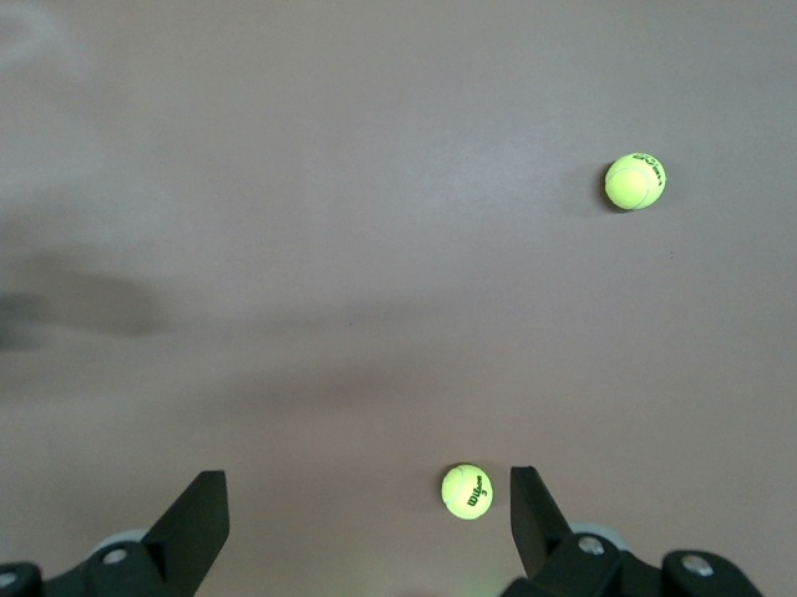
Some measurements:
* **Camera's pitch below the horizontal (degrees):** 82
